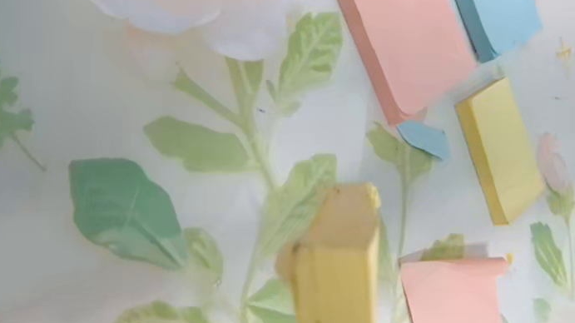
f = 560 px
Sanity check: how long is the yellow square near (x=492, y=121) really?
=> 0.080 metres
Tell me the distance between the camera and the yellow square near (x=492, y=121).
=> 0.358 metres
